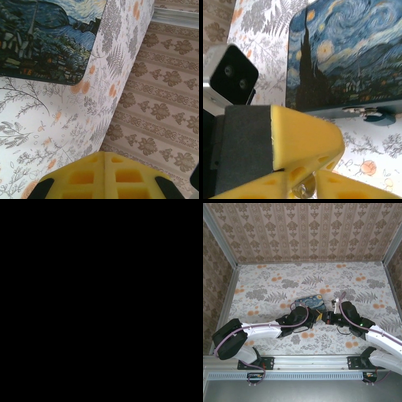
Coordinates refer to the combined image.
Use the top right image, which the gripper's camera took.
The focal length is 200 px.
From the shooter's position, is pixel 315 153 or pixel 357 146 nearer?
pixel 315 153

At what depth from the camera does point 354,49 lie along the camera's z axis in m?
0.180

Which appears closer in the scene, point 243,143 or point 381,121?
point 243,143

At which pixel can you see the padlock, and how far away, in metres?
(381,116), 0.200 metres

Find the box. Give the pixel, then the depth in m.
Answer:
[375,42], 0.166 m

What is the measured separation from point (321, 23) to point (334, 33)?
1.05 inches

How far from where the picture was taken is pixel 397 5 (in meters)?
0.157

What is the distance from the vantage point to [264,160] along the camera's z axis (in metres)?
0.089

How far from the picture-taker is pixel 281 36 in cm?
41.0

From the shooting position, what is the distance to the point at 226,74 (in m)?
0.150

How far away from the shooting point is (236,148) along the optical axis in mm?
99

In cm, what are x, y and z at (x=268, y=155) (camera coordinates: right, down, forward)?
(-1.6, 2.5, 9.0)

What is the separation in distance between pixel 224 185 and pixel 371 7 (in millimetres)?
173

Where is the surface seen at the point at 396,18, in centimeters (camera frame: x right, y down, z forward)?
(7.2, -6.3, 15.6)

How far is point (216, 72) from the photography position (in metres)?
0.143

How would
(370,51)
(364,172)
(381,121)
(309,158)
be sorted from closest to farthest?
(309,158) → (370,51) → (381,121) → (364,172)

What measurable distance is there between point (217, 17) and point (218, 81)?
664mm

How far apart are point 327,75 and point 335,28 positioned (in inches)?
1.88

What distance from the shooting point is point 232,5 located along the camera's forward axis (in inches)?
28.66
